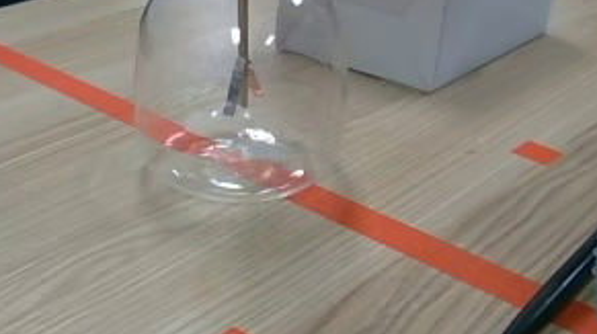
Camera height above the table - 17.5 centimetres.
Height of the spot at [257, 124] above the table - 3.8 centimetres.
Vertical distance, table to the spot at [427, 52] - 2.5 centimetres.
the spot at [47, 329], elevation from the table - 0.0 centimetres.
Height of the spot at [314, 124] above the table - 3.5 centimetres.
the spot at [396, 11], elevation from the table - 4.3 centimetres.
